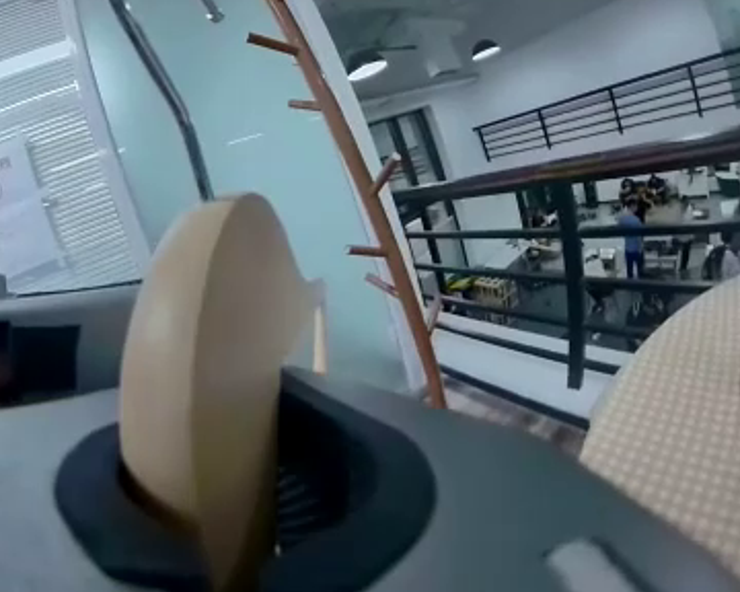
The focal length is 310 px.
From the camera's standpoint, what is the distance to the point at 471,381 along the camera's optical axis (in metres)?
1.744

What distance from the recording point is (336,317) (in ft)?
4.963

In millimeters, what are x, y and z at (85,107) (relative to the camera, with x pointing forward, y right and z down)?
(637, -972, -630)

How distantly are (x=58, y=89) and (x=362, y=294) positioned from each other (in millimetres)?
1613

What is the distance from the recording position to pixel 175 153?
0.912m

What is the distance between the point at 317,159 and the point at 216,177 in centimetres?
47.5

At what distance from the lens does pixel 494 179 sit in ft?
4.364

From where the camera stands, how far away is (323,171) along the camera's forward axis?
1.322 meters

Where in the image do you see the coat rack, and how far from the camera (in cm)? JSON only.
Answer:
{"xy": [356, 165], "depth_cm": 54.3}

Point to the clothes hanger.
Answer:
[204, 362]

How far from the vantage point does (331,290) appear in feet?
4.823

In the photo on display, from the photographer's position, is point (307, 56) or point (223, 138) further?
point (223, 138)

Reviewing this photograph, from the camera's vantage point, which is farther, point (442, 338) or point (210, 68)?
point (442, 338)

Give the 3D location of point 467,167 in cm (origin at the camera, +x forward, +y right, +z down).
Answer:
(744.8, 252.3, -297.1)

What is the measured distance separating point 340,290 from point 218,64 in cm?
116.4

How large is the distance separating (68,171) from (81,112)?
238 mm

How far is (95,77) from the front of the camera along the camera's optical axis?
0.634 meters

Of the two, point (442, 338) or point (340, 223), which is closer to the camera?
point (340, 223)

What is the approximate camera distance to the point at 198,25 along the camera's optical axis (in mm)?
825
